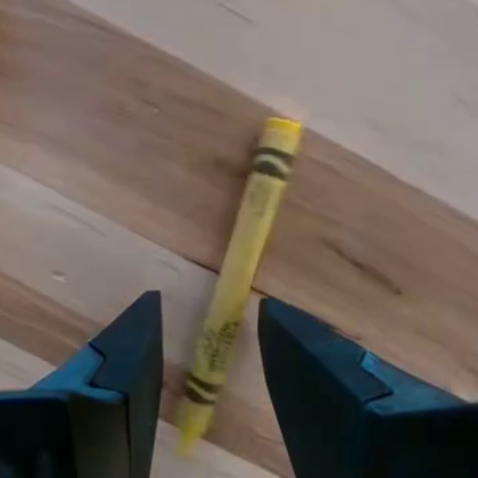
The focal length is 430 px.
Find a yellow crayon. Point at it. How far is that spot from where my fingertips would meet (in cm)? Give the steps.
Where the fingertips would meet: at (222, 312), depth ≈ 10.9 cm
Yellow crayon: at (280, 138), depth ≈ 10.4 cm
Forward = object depth - fingertip depth = 10.4 - 10.9 = -0.5 cm
Right of the fingertips ≈ 1.4 cm
Down from the fingertips ≈ -4.3 cm
Total distance = √(forward² + right² + down²) = √((-0.5)² + 1.4² + (-4.3)²) = 4.5 cm
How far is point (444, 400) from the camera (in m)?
0.061
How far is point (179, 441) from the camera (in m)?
0.121
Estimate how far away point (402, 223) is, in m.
0.111
